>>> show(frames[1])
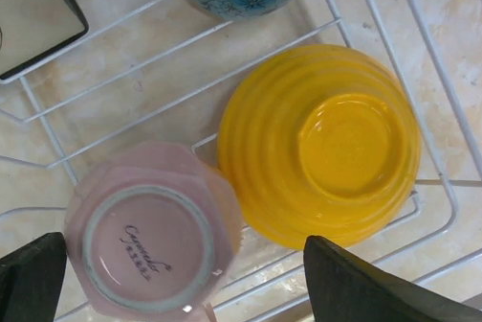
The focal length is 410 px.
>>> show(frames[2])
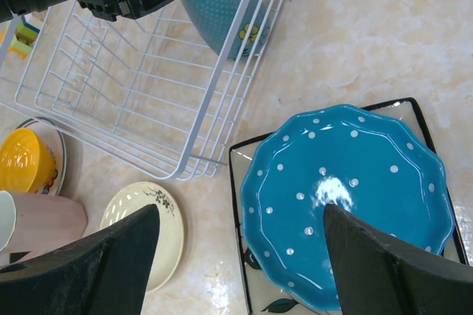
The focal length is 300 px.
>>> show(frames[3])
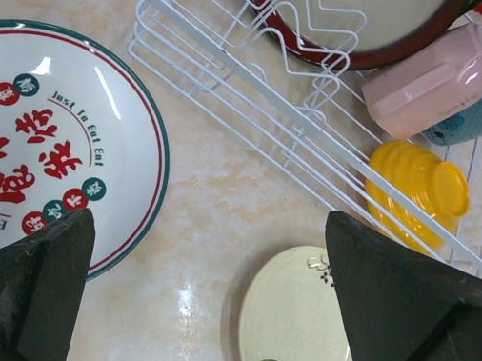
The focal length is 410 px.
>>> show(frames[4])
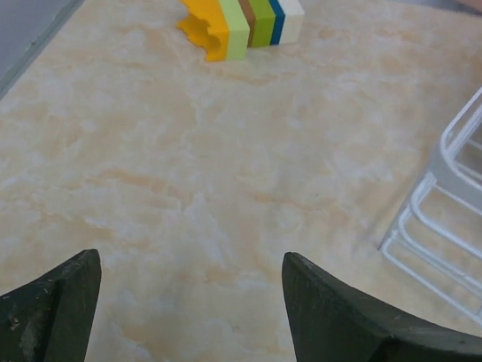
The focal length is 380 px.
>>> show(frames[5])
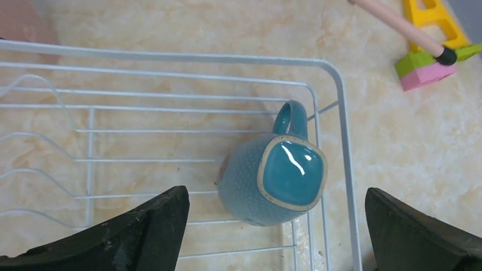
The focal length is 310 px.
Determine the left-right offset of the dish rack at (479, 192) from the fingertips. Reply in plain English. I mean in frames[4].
Looks like 118mm right.
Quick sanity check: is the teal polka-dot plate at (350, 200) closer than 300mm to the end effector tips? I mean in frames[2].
Yes
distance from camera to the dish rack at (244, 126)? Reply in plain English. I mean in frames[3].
The dish rack at (244, 126) sits about 400mm away.
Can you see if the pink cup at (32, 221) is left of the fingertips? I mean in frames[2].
Yes
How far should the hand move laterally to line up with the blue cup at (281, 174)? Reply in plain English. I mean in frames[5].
That's 4mm right.
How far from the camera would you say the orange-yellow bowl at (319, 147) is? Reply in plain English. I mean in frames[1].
Approximately 209mm.
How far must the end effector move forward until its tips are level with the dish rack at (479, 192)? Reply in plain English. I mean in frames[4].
About 24mm.
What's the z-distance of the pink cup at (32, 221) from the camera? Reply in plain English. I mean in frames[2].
388mm from the camera.
